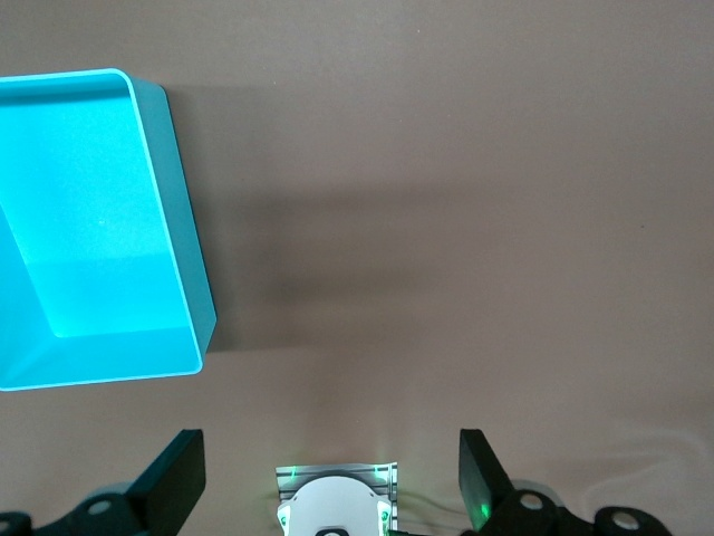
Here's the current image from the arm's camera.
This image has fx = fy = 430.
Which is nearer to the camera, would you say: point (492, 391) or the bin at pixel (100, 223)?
Between point (492, 391) and the bin at pixel (100, 223), the one more in the foreground is the bin at pixel (100, 223).
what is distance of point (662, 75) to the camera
In camera coordinates, point (662, 75) has a depth of 48.8 cm.
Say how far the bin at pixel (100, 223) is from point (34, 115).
The direct distance between the bin at pixel (100, 223) and point (34, 115) works out to 13.2 cm.
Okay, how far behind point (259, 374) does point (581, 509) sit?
Relative to the camera, point (581, 509) is deeper than point (259, 374) by 14.3 cm.
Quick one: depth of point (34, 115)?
From the viewpoint of this photo, point (34, 115) is 47.4 cm away.
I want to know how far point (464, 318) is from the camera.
The estimated depth of point (464, 318) from the camera is 60.1 cm.
